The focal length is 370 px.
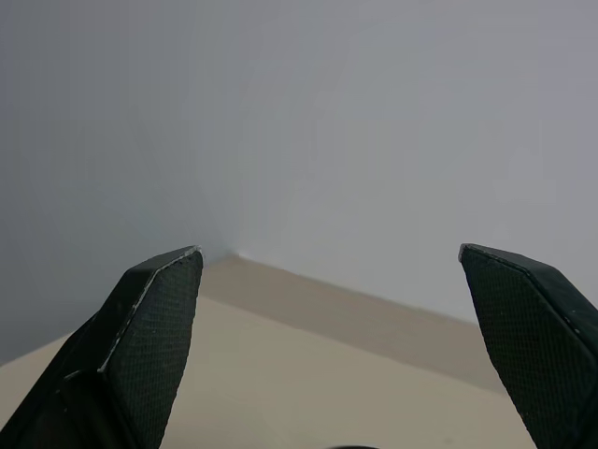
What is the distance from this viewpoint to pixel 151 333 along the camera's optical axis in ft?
0.225

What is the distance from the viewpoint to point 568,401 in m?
0.061

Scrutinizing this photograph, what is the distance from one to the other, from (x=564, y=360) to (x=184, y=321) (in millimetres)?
76

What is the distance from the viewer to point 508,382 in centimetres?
7.9

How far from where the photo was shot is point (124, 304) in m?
0.065

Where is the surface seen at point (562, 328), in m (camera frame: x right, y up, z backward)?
(0.045, -0.017, -0.062)

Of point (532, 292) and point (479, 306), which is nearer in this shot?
point (532, 292)

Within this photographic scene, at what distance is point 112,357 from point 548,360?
7.5cm

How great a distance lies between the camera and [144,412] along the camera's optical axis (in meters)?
0.065

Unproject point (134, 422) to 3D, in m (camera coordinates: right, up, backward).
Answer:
(-0.028, -0.033, -0.062)

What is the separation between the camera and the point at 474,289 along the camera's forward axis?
0.318 ft

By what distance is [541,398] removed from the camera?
0.223 feet

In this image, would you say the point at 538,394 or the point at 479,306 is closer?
the point at 538,394

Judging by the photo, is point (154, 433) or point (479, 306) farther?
point (479, 306)

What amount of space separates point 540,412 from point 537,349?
0.012 metres

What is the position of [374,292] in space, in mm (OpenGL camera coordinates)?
(129, -113, -639)

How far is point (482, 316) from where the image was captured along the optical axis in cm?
9.2

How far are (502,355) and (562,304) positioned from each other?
2.3 cm

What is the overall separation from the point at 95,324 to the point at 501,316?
0.270 feet

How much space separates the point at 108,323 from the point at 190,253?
0.033 metres

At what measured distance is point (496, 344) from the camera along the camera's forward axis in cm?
8.4
